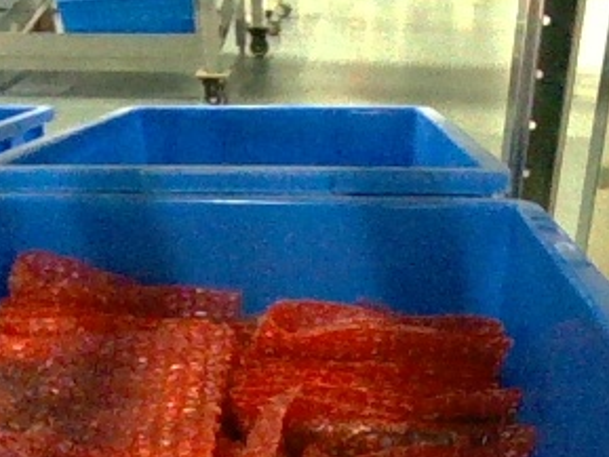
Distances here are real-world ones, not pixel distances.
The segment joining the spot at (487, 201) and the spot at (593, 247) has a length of 333 millimetres.
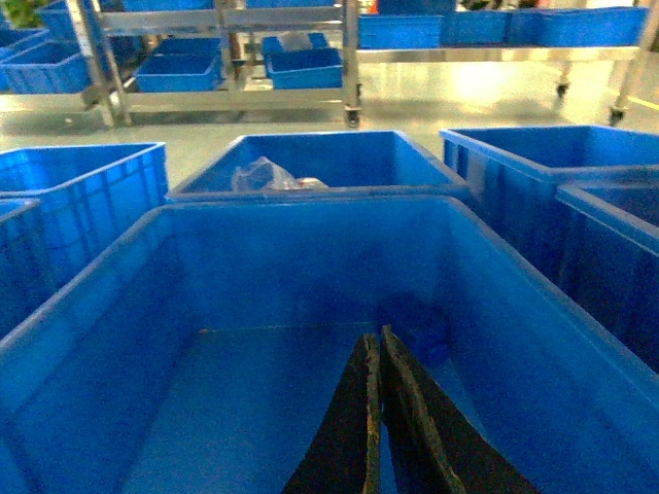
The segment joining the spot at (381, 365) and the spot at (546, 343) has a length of 201 millimetres.
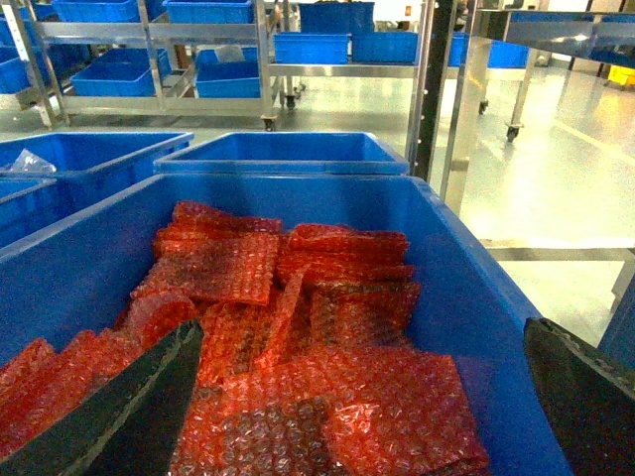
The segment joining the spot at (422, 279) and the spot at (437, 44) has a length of 482 millimetres.
